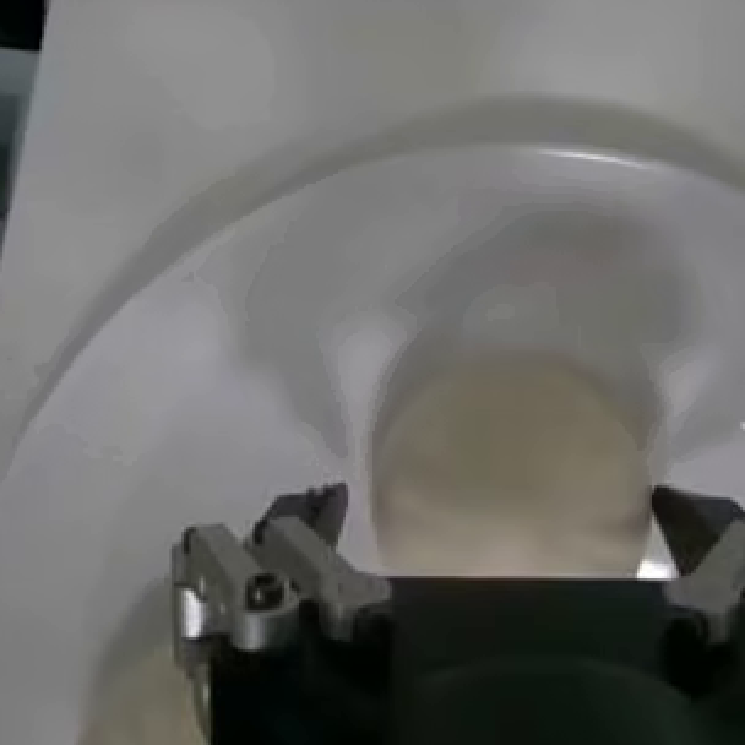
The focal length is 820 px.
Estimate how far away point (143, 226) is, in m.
0.26
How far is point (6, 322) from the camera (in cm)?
25.7
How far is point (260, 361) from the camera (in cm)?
24.1
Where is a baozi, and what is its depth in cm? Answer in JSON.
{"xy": [515, 459], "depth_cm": 24.4}
